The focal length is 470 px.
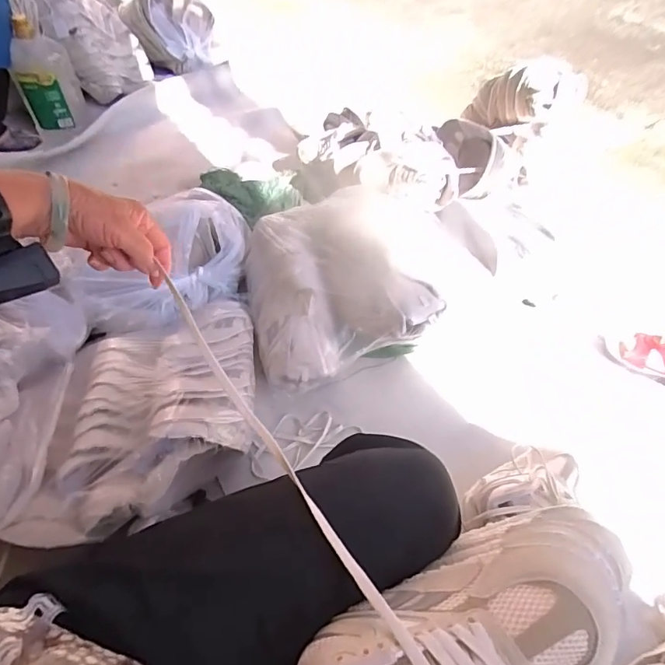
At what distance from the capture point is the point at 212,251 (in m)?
0.88

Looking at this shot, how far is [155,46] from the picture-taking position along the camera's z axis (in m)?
1.67

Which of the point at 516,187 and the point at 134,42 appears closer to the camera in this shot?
the point at 516,187

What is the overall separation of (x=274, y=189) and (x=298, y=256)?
45.5 cm

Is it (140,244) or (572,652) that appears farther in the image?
(140,244)

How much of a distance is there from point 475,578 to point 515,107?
3.710 feet

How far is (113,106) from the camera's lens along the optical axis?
156.4 centimetres

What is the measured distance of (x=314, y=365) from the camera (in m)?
0.82

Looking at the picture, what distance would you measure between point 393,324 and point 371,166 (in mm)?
415

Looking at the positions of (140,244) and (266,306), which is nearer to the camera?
(140,244)

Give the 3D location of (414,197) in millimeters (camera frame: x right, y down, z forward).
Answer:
(175, -290, 1013)

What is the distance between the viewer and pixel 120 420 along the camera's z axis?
2.201 ft

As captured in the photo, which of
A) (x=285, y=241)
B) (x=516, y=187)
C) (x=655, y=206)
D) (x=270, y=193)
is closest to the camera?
(x=285, y=241)

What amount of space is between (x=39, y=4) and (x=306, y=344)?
141.4 centimetres

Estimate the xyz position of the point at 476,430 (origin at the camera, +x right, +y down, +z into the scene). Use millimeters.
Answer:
(260, 177, 862)

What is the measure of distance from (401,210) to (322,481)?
770mm

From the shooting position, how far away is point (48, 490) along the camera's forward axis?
0.60m

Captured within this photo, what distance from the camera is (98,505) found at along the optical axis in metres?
0.57

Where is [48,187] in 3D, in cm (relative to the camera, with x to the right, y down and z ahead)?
(-22.4, -11.4, 36.1)

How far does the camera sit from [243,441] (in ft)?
2.42

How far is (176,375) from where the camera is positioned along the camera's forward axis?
27.93 inches

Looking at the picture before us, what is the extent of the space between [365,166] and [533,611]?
916mm

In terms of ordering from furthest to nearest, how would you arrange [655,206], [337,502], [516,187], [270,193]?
1. [655,206]
2. [270,193]
3. [516,187]
4. [337,502]
